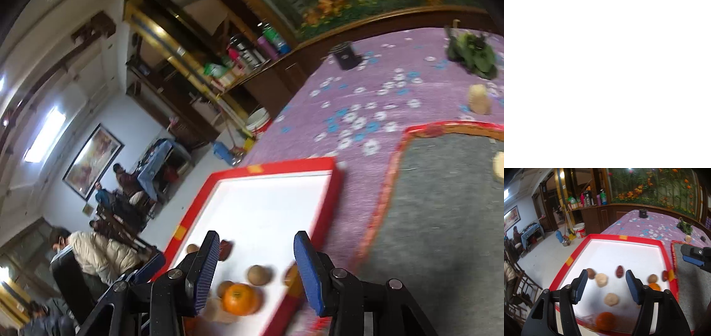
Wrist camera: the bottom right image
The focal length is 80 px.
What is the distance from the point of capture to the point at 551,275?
46.06 inches

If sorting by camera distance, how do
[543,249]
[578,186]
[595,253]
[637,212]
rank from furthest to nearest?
[543,249] > [578,186] > [637,212] > [595,253]

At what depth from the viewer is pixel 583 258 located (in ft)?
0.772

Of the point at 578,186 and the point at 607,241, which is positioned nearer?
the point at 607,241

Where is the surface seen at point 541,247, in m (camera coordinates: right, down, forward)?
(-2.219, -0.189, 2.074)

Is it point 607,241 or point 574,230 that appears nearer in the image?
point 607,241

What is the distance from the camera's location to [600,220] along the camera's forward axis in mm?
1505

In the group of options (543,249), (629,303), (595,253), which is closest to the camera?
(629,303)

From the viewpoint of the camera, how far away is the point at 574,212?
1792 mm

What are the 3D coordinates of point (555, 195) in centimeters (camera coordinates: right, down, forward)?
(-288.7, -326.3, 299.0)

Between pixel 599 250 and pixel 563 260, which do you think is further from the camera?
pixel 563 260

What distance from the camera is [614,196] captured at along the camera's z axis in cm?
126.4

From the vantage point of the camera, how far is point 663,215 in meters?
0.554

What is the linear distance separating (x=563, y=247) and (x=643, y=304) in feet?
6.884

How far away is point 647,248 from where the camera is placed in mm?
239

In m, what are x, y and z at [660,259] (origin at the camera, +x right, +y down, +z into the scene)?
(0.160, 0.021, 0.196)

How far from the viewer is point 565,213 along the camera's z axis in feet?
5.531

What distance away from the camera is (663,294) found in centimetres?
5.6

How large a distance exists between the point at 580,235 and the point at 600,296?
1.928 m

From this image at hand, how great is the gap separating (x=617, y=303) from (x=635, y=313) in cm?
4.1

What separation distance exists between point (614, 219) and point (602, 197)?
53.5cm

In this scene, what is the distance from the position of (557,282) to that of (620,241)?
9.25 inches

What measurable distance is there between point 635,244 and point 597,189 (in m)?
1.583
